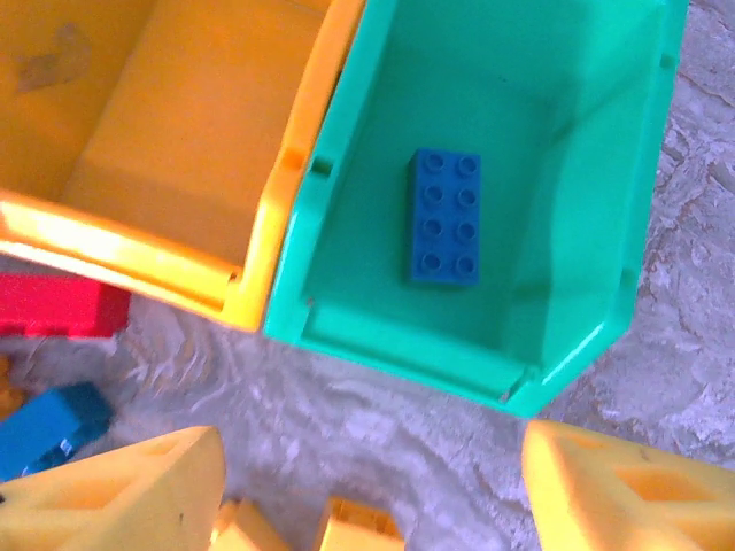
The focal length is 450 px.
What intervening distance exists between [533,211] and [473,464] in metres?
0.130

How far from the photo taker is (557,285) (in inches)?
7.39

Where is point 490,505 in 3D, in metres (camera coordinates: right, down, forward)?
(0.059, 0.110, 0.214)

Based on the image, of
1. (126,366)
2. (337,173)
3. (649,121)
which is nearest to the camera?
(337,173)

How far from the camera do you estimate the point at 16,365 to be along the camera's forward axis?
197mm

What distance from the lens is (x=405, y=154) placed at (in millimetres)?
231

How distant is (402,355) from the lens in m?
0.182

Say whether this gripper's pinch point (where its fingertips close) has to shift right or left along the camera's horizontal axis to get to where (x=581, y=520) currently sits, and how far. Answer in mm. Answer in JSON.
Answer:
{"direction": "right", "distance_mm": 32}

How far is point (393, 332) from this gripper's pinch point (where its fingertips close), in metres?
0.084

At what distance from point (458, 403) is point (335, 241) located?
0.326 ft

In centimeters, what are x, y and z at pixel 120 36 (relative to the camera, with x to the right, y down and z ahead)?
(-11.6, -11.2, 20.7)

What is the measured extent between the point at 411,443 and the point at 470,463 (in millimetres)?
30

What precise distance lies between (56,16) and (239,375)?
0.161m

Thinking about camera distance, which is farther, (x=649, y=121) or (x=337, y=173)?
(x=649, y=121)

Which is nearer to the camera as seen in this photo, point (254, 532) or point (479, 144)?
point (254, 532)

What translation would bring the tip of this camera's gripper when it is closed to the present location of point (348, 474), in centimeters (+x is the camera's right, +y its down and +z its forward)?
(-1.1, 5.7, 11.5)

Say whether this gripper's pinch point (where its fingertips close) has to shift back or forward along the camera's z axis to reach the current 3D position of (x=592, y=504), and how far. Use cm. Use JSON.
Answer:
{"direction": "back", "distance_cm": 2.7}

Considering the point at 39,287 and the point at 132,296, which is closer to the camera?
the point at 39,287

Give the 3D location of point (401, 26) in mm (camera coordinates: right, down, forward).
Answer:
(16, -126, 226)

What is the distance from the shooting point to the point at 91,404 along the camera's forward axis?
0.186 metres

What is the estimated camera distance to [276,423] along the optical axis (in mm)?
207

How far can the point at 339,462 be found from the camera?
20.8cm

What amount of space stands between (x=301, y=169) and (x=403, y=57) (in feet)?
0.426

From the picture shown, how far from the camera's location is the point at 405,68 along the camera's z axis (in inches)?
9.35

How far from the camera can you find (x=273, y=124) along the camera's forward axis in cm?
22.5

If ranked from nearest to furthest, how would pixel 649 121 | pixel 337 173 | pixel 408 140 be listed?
pixel 337 173
pixel 649 121
pixel 408 140

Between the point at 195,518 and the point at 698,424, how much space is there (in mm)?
258
